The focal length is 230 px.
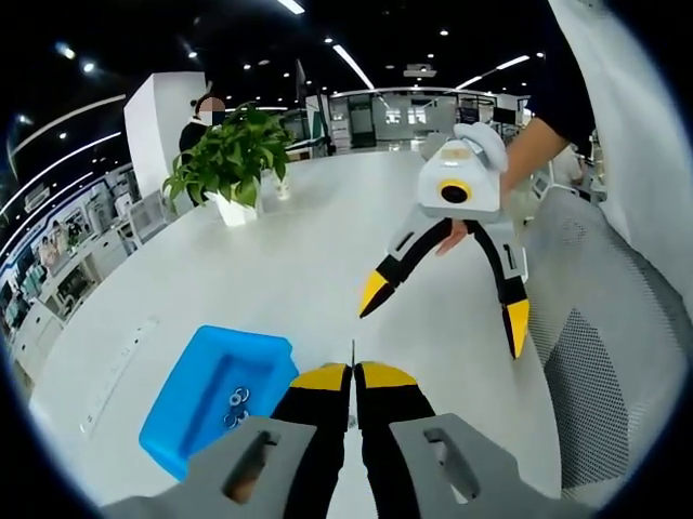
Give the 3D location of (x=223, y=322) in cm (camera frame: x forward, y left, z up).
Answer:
(28.8, 18.6, -9.0)

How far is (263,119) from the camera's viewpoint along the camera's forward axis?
499 mm

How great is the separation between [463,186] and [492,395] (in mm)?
193

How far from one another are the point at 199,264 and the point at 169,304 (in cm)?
13.8

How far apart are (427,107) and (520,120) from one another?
8.054 ft

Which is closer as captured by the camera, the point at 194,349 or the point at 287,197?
the point at 194,349

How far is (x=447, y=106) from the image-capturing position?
454.0 centimetres

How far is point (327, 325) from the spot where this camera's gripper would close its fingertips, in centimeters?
15.9

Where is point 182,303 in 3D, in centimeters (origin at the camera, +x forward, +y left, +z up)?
(33.2, 30.9, -7.8)

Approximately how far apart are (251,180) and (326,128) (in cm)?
151.5

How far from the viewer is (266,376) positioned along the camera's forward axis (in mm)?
211

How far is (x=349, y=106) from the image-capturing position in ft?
16.320

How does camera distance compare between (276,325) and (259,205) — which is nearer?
(276,325)

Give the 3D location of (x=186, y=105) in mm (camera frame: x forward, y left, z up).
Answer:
(1972, 2264, 2144)

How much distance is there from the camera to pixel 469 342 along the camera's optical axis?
0.219 m

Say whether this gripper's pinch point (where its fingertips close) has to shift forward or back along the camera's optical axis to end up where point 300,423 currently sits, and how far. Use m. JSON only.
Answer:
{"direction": "back", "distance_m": 0.058}

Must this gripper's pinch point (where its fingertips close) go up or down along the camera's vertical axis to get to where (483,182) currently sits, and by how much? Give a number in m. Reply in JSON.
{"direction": "up", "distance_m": 0.120}

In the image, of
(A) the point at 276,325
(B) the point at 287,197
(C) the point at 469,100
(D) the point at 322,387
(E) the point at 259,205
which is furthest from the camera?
(C) the point at 469,100

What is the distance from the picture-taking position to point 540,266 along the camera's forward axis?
0.795 ft

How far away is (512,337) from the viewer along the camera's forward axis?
147 mm

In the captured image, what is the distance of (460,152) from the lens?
0.156m

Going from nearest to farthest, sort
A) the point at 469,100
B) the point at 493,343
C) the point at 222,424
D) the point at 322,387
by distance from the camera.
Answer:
the point at 322,387, the point at 222,424, the point at 493,343, the point at 469,100

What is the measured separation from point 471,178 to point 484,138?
1.61 inches

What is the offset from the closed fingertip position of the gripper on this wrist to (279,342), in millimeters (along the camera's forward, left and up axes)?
(76, 68, -16)

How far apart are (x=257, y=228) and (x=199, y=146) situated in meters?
0.293

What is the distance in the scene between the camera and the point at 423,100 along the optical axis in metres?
4.587
